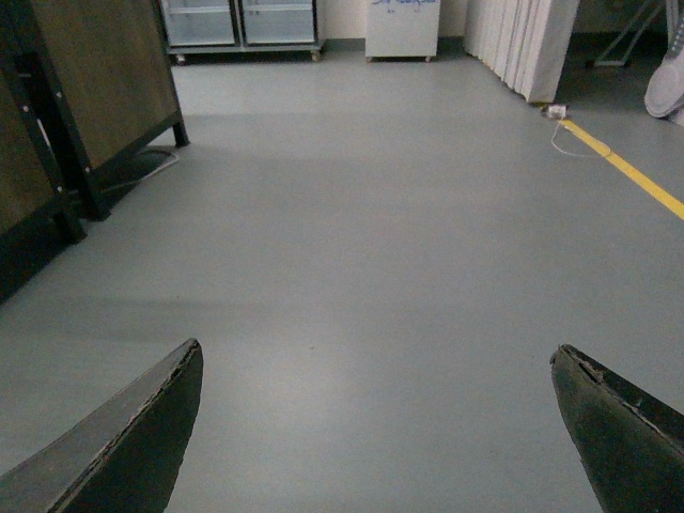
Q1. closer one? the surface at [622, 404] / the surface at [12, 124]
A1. surface at [622, 404]

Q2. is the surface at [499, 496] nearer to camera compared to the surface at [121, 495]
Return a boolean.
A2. False

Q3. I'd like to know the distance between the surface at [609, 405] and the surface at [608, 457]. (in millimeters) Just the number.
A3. 10

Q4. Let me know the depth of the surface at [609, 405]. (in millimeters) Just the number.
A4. 79

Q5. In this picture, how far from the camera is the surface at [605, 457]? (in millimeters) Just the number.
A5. 81

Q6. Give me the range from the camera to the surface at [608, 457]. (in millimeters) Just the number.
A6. 81

